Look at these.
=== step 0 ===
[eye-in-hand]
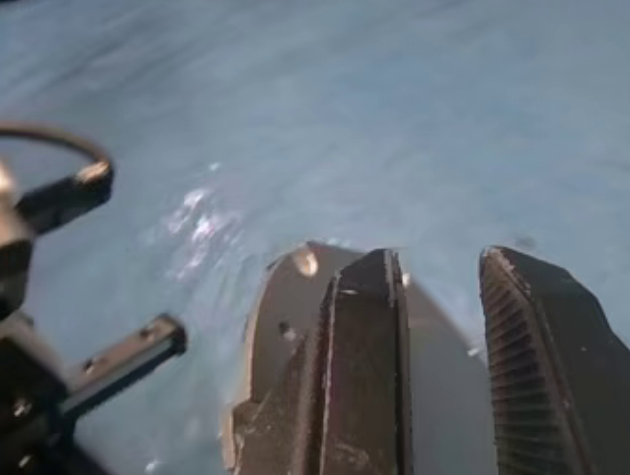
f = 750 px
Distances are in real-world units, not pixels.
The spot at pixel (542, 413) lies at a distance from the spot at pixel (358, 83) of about 40.8 cm.
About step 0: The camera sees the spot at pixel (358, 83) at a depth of 46.3 cm.
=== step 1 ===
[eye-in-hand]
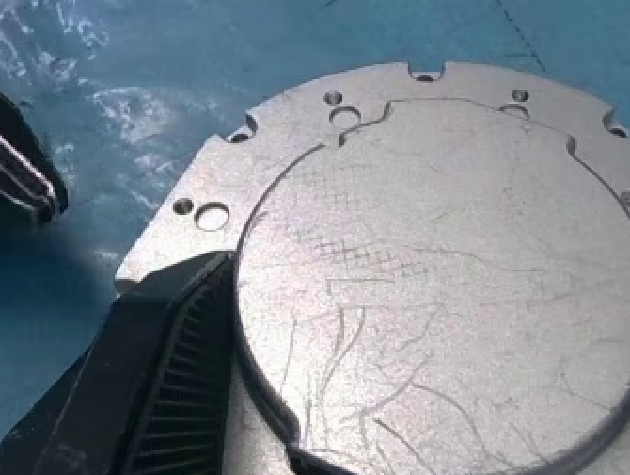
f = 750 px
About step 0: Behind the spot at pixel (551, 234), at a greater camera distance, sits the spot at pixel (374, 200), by 5.7 cm.
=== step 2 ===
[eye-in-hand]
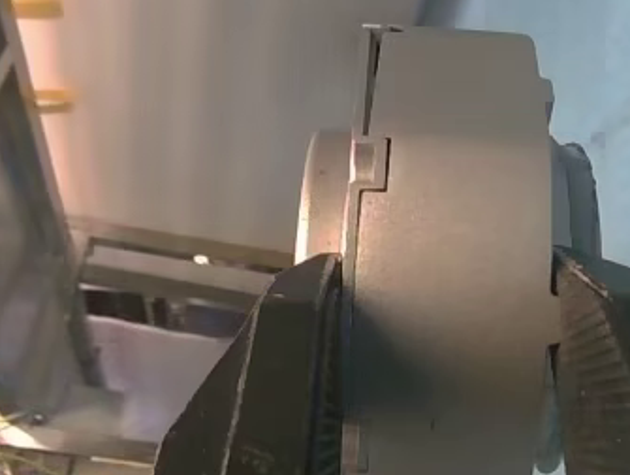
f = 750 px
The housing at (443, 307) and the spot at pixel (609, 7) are 25.4 cm apart.
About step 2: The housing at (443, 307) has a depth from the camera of 9.1 cm.
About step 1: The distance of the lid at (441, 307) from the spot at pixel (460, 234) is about 1.1 cm.
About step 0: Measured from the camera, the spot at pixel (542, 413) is 7.1 cm away.
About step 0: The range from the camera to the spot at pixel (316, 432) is 6.8 cm.
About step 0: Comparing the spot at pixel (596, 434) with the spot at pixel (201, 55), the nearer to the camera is the spot at pixel (596, 434).
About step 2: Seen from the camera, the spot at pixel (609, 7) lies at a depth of 29.7 cm.
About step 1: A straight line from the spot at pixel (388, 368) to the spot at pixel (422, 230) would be 2.0 cm long.
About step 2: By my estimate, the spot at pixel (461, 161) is 9.3 cm from the camera.
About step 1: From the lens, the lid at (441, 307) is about 9.4 cm away.
